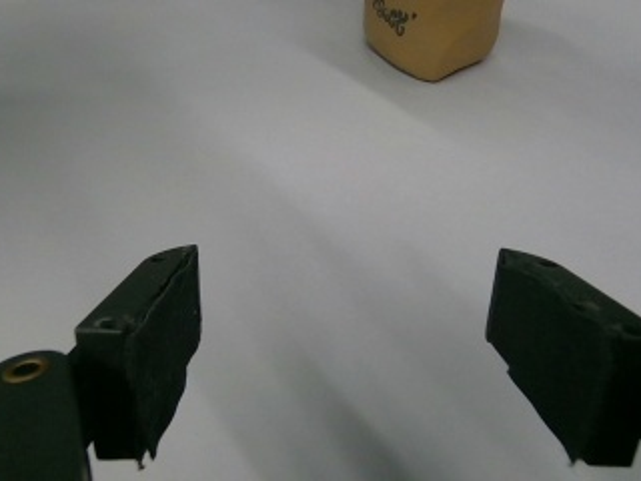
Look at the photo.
How far is the point at (227, 291) from me, looking through this camera (centimeters)? Round it. Just the number. Answer: 19
Please report the distance between the lens and the point at (545, 267). Measure in centimeters. Round it. Just the number. Answer: 9
What's the camera's distance to the point at (83, 145) (centimeters)? Round it. Just the number. Answer: 25
